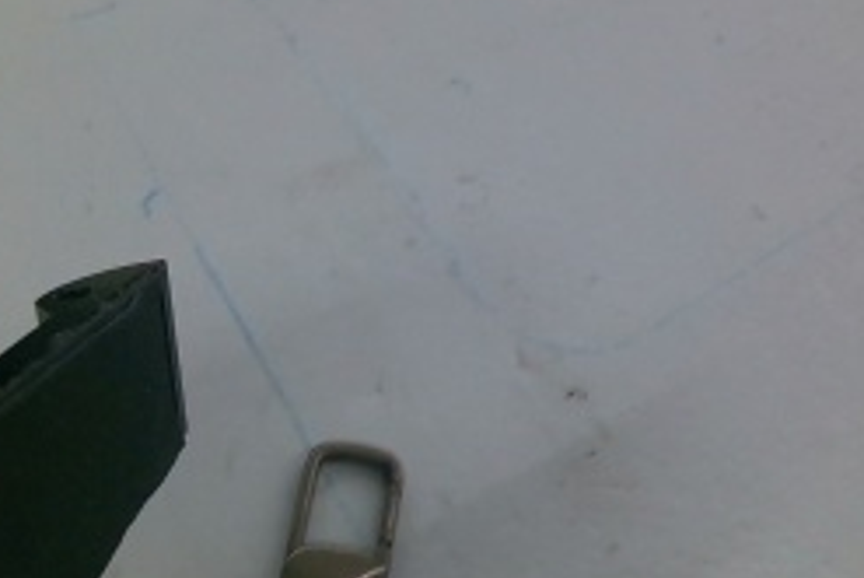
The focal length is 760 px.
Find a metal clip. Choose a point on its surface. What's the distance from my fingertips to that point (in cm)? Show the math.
Where the fingertips would meet: at (530, 302), depth ≈ 11.4 cm
Metal clip: at (334, 576), depth ≈ 14.7 cm
Ahead = object depth - fingertip depth = 14.7 - 11.4 = 3.3 cm
Right of the fingertips ≈ -3.5 cm
Down from the fingertips ≈ 5.5 cm
Total distance = sqrt(ahead^2 + right^2 + down^2) = sqrt(3.3^2 + (-3.5)^2 + 5.5^2) = 7.3 cm
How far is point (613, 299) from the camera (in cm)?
20.1
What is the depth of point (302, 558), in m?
0.15
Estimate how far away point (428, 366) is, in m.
0.18
